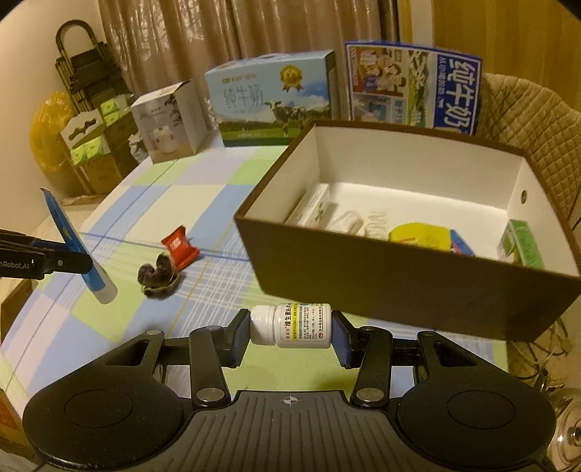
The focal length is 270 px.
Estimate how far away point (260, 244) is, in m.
0.252
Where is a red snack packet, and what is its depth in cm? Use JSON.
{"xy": [182, 251], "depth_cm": 37.1}
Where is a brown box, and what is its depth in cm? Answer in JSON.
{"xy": [464, 184], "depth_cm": 35.4}
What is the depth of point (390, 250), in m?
0.195
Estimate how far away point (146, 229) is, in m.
0.454
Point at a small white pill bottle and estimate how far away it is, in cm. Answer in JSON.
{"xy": [287, 325], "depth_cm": 13.0}
